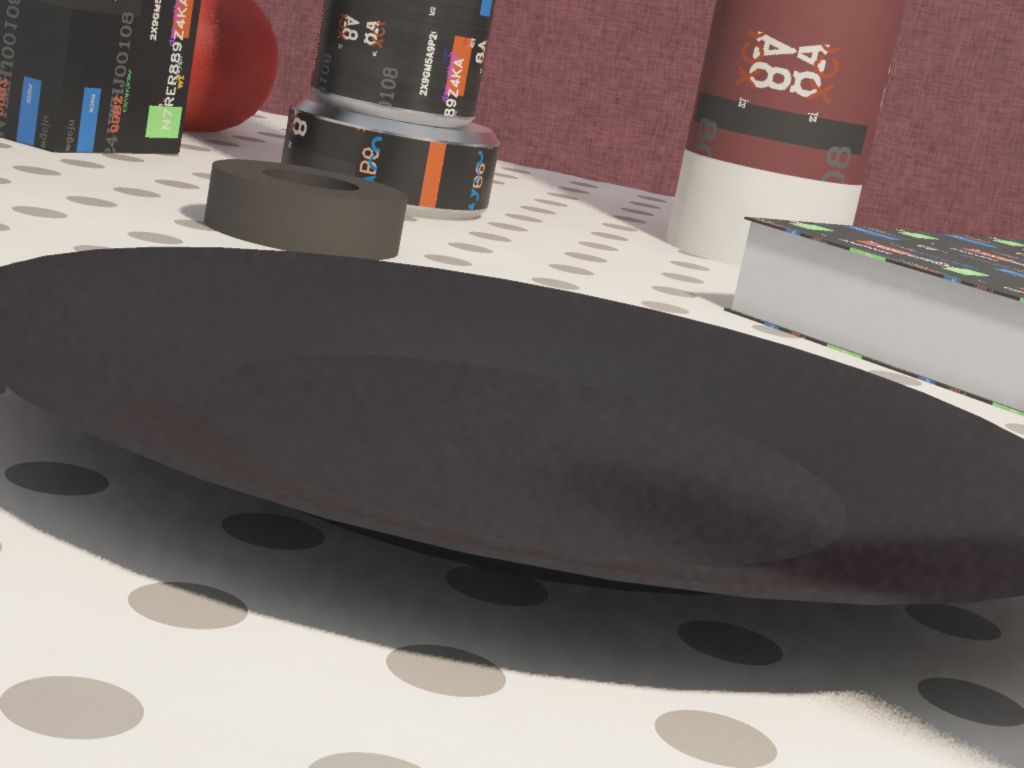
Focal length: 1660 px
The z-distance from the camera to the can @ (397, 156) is 62.8 centimetres.
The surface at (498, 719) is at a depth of 21.3 centimetres.
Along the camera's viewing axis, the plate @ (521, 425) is 34.4 centimetres out.
